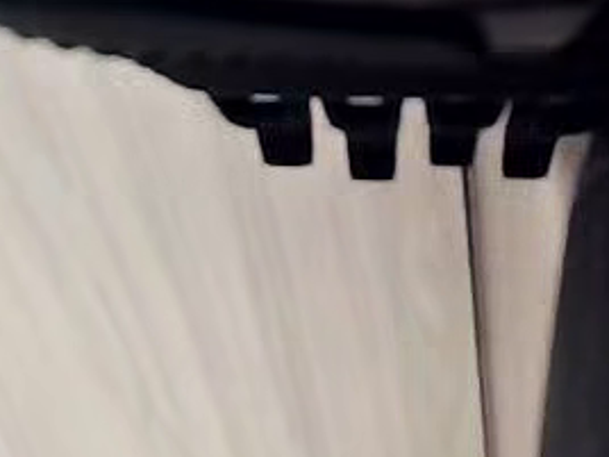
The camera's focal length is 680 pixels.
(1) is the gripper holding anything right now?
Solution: nothing that can be seen
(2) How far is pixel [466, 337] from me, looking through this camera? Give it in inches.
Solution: 17.6 inches
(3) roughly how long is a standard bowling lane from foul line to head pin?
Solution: about 60 feet
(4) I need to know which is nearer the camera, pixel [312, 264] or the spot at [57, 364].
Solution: Pixel [312, 264]
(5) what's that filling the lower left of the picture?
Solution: a pale, wood-grained surface
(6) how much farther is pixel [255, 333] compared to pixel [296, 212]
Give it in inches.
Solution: 2.4 inches
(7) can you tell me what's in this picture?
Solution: a blurry close-up of a pale, streaky wood-look surface with a dark seam, and a black part with four blunt teeth across the top.
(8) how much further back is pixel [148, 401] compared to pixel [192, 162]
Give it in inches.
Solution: 4.8 inches
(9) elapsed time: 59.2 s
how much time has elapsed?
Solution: 59.2 seconds have elapsed.
